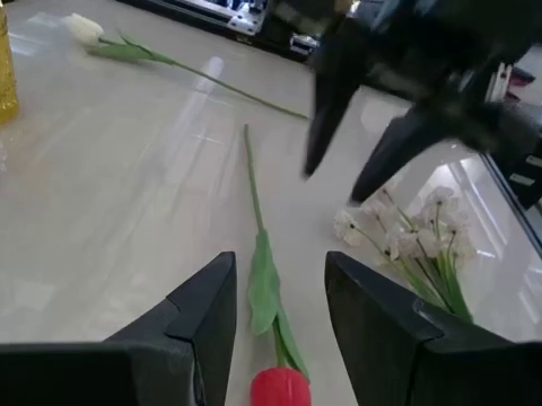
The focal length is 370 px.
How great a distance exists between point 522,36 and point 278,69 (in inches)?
18.11

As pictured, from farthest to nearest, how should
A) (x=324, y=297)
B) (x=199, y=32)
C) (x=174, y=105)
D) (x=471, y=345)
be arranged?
1. (x=199, y=32)
2. (x=174, y=105)
3. (x=324, y=297)
4. (x=471, y=345)

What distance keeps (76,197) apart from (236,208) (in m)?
0.13

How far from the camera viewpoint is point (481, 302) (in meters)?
0.34

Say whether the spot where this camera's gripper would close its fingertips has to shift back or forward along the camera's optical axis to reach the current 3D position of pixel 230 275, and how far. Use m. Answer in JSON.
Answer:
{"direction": "back", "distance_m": 0.021}

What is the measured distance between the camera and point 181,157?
1.148 ft

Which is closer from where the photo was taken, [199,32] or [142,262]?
[142,262]

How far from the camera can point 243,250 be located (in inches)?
11.35

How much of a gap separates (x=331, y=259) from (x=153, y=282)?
6.84 inches

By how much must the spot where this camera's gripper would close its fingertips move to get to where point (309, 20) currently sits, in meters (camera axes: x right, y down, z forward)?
(0.019, -0.124, 0.100)

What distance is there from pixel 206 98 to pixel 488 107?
1.035 ft

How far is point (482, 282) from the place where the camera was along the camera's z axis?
35.8cm

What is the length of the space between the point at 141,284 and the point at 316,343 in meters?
0.12

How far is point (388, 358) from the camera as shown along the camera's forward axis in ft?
0.23

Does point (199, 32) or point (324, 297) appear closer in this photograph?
point (324, 297)

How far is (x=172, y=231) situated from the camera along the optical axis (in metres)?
0.28

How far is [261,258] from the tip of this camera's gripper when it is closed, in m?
0.16

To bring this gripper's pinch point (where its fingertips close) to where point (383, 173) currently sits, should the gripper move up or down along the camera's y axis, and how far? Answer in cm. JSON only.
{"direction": "up", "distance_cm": 3.9}

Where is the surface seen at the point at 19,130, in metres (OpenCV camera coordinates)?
(-0.221, -0.064, 0.305)

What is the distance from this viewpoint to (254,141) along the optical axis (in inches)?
16.25

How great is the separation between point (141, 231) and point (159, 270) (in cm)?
3.7

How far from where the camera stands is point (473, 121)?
230mm

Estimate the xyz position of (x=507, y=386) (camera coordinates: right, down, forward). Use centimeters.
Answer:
(2.7, 2.1, 4.3)

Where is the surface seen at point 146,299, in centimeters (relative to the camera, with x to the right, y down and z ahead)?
(-8.1, 6.3, 23.1)

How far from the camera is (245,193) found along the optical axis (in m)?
0.34

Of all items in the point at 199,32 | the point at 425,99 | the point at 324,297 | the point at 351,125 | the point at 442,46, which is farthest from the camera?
the point at 199,32

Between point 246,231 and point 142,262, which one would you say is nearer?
point 142,262
